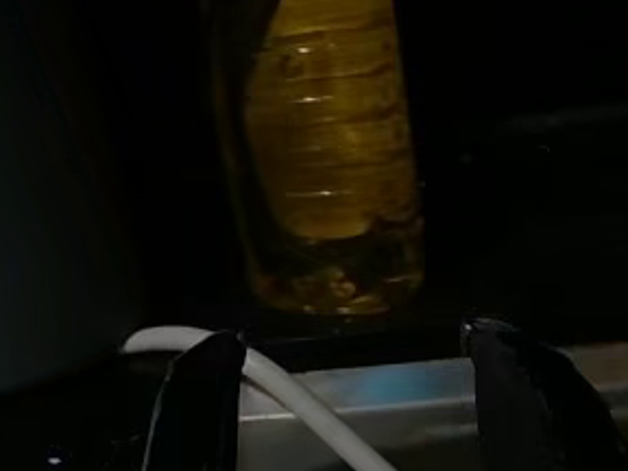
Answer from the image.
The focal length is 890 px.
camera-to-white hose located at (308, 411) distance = 335 mm.
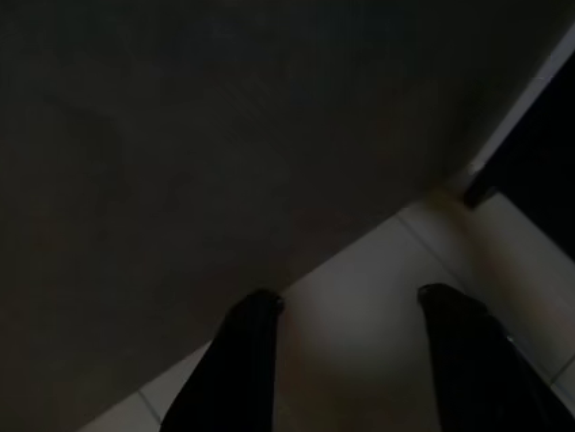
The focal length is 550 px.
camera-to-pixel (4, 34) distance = 224 mm.
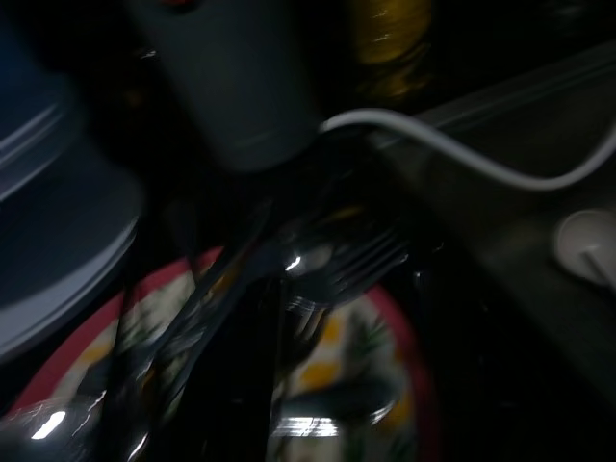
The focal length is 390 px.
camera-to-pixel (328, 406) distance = 164 mm.
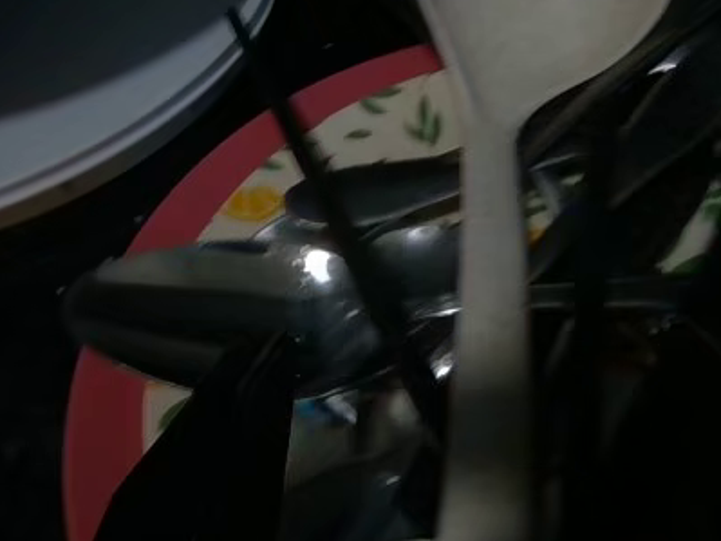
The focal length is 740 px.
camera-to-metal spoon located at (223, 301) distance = 164 mm.
